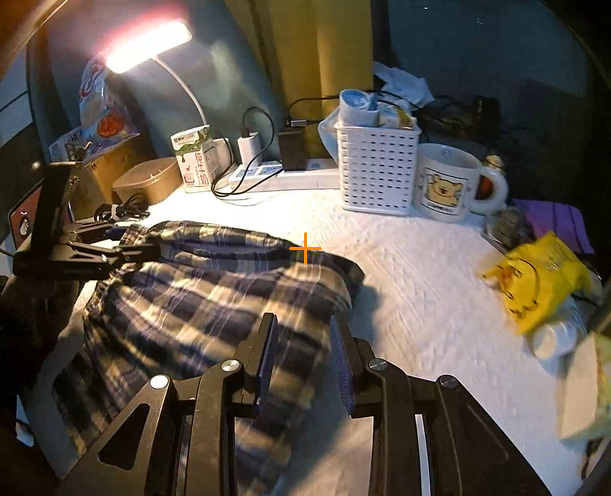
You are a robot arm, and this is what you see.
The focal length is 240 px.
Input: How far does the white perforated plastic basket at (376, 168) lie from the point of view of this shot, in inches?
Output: The camera is separated from the white perforated plastic basket at (376, 168) by 9.8 inches.
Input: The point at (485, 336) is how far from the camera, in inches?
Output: Seen from the camera, the point at (485, 336) lies at a depth of 6.0 inches.
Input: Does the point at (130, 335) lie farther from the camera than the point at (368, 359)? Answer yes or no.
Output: yes
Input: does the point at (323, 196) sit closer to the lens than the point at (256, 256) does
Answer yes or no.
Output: no
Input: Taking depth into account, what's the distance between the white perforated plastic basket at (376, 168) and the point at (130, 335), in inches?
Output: The Euclidean distance from the white perforated plastic basket at (376, 168) to the point at (130, 335) measures 11.9 inches.
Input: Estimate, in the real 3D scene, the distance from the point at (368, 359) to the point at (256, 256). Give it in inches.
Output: The point at (368, 359) and the point at (256, 256) sit about 5.4 inches from each other.
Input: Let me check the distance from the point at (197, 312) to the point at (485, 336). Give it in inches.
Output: A straight line from the point at (197, 312) to the point at (485, 336) would be 9.6 inches long.
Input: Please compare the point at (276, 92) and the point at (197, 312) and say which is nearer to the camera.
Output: Between the point at (276, 92) and the point at (197, 312), the one that comes first in depth is the point at (197, 312).
